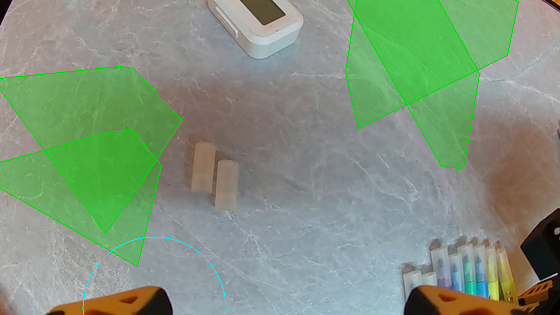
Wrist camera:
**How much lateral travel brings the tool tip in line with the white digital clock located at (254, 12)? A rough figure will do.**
8 millimeters left.

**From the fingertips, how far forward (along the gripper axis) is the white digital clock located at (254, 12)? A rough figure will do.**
213 millimeters.

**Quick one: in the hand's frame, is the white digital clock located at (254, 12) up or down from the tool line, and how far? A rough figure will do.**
68 millimeters up.

